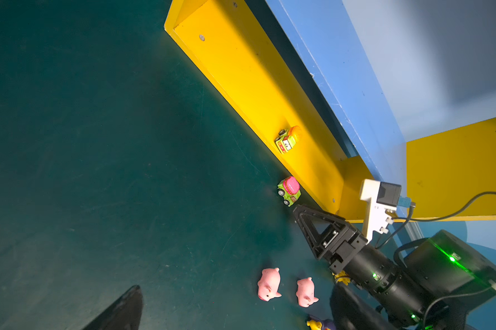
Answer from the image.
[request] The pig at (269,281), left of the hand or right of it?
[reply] right
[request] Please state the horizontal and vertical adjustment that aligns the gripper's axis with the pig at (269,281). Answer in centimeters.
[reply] right: 5 centimeters, down: 17 centimeters
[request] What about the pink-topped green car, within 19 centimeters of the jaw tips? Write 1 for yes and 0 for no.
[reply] 0
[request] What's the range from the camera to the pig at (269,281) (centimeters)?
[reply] 29 centimeters
